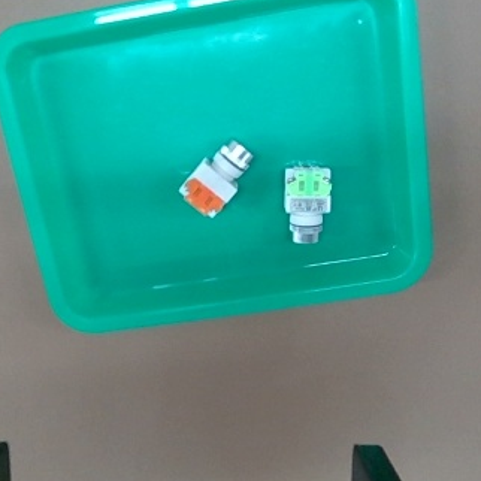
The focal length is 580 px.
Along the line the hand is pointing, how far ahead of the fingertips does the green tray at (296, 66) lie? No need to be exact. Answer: Looks like 32 cm.
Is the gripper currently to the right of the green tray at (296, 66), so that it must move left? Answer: No
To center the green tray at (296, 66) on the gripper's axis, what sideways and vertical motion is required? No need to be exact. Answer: You'd move 7 cm to the right and 17 cm up.
